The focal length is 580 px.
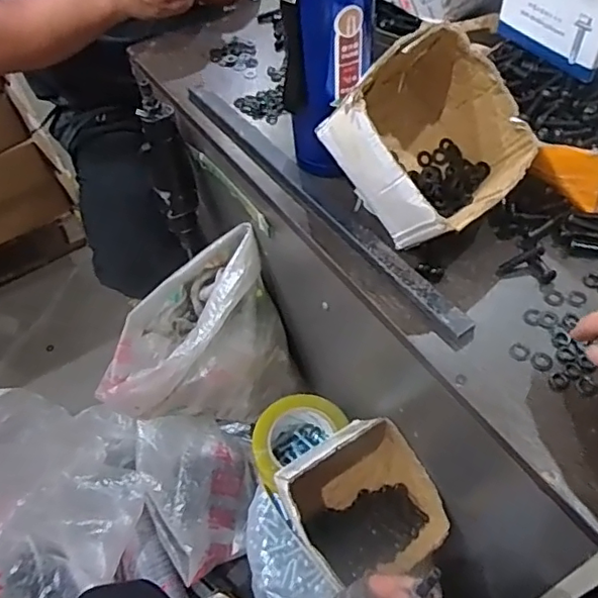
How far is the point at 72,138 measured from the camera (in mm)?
1012

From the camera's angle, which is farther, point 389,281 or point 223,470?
point 223,470

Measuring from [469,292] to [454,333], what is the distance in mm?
50

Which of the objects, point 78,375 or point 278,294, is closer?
point 278,294

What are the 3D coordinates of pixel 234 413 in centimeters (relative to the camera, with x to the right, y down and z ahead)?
(-9.1, 16.3, 82.0)

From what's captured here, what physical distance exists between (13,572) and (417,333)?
0.634m

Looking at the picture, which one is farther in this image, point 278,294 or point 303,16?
point 278,294

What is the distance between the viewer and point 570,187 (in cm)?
50.9

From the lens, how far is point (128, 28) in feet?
2.856

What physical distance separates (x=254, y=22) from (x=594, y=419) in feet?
2.158

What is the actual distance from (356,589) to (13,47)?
32.76 inches

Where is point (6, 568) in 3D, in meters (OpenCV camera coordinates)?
(-0.377, 0.347, 0.744)

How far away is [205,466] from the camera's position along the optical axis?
893 millimetres

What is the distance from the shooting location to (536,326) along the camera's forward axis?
0.456m

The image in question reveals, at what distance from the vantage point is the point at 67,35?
840 mm

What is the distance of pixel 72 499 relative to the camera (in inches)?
32.60

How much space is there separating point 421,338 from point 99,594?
404 millimetres

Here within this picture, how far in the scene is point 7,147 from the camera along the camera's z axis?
1136mm

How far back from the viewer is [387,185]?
0.458 metres

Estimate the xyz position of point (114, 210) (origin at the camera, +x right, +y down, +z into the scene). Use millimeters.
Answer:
(-295, -141, 927)

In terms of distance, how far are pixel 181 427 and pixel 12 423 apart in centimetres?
29.2

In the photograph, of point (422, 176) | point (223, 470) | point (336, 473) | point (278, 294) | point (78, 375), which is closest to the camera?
point (422, 176)

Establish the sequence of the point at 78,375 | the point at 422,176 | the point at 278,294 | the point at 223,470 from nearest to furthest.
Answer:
the point at 422,176 → the point at 278,294 → the point at 223,470 → the point at 78,375
